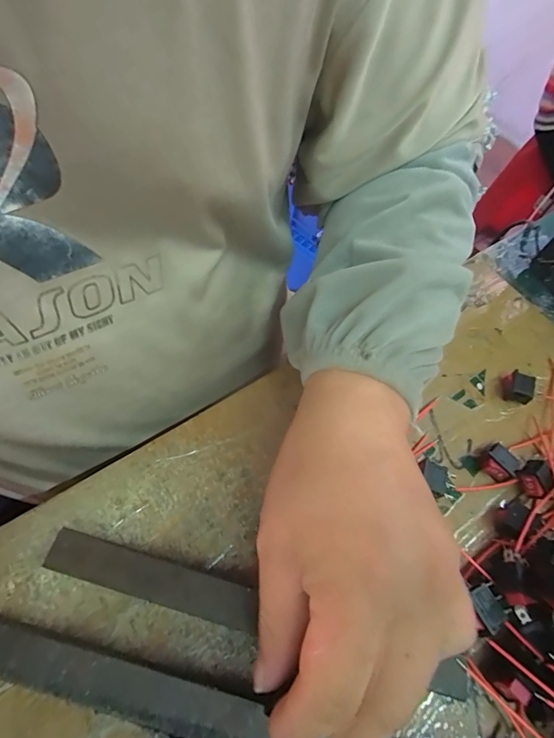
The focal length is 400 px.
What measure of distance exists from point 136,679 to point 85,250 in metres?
0.209

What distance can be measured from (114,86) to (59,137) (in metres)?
0.031

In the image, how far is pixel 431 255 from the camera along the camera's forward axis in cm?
23.2

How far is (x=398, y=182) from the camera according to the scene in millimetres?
238

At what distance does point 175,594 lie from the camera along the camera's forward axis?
0.206 m

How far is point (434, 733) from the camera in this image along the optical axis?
0.649 feet

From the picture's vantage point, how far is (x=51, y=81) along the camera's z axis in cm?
14.6

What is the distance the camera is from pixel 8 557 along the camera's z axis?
0.702 ft

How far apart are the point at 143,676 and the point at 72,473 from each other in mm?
138

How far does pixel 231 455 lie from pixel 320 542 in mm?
123

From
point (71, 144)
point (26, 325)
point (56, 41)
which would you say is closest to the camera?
point (56, 41)

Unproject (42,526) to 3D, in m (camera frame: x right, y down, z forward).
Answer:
(-0.131, 0.088, 0.222)

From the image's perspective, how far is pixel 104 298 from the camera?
8.77 inches

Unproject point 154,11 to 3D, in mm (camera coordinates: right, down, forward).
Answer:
(-43, -125, 139)

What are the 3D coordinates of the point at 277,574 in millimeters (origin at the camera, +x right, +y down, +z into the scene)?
(0, 85, 164)

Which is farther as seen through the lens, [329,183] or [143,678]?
[329,183]

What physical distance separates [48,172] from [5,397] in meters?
0.123

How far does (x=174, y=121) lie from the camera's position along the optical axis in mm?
165

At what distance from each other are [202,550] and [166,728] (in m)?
0.075

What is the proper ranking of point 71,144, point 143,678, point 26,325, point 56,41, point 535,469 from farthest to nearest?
point 535,469
point 26,325
point 143,678
point 71,144
point 56,41

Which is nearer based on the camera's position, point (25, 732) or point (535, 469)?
point (25, 732)

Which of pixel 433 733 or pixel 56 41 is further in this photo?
pixel 433 733

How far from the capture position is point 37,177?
0.174 meters
